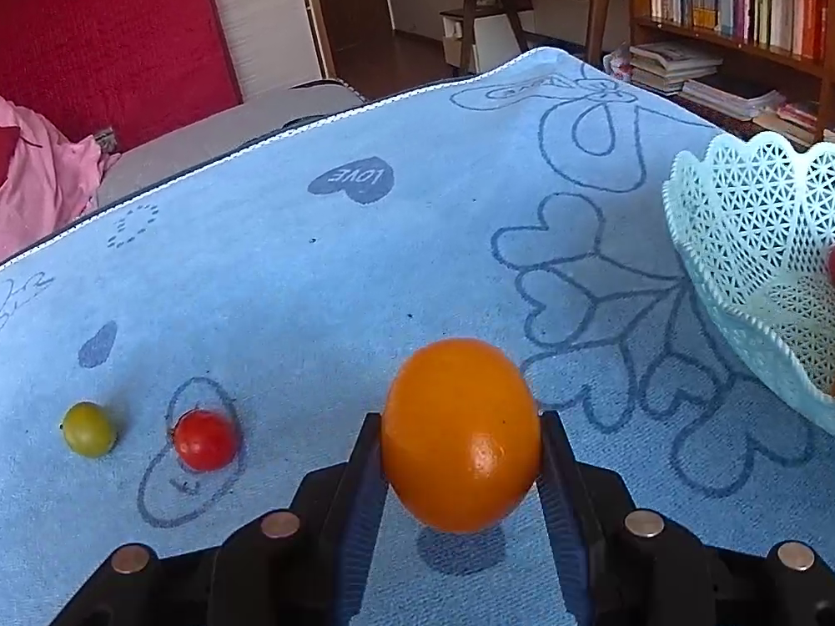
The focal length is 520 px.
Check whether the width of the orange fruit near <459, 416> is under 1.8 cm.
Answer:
nope
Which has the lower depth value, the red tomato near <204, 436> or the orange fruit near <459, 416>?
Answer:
the orange fruit
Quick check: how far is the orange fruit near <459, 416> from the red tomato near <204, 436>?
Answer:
13.9 cm
